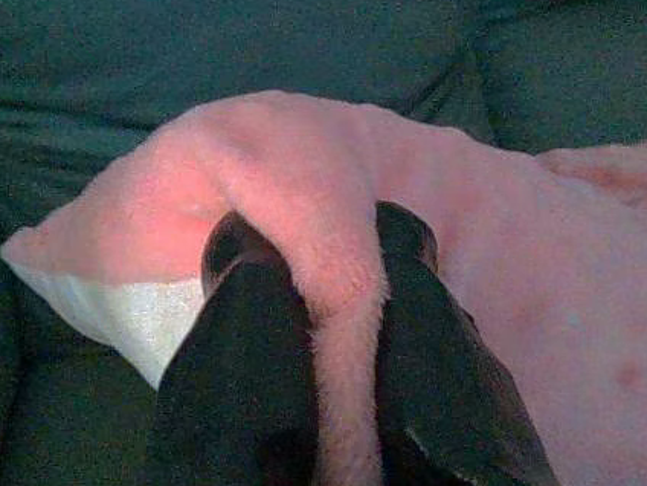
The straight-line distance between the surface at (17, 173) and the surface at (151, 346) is 18 in.
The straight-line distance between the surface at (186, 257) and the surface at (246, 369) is 2 in.
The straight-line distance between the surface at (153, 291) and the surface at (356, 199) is 2 in.
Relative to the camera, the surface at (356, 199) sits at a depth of 3 in.
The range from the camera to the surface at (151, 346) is 5 in.
